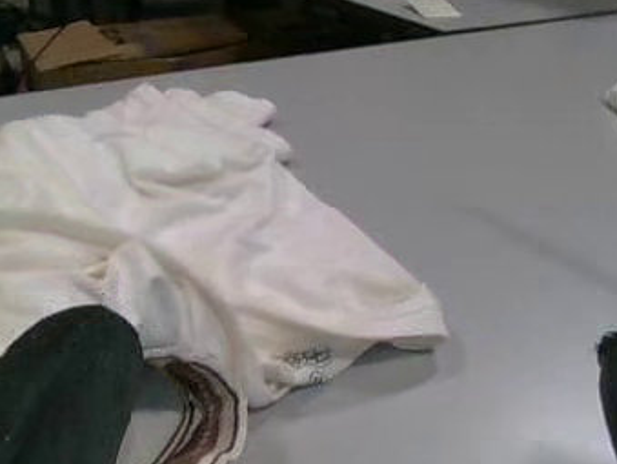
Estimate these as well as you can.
Camera-to-spot at x=410, y=241 range? Use meters. Round it. Reply in plain English.
Roughly 0.40 meters from the viewpoint.
Say the depth of the spot at x=168, y=233. Use meters. Round it. Reply in plain English.
Roughly 0.37 meters.
please estimate depth for the spot at x=60, y=264
Use meters. Round it. Reply in plain English.
About 0.25 meters from the camera.
Range to the spot at x=543, y=317? Use meters. Round it. Reply in plain English.
About 0.34 meters.
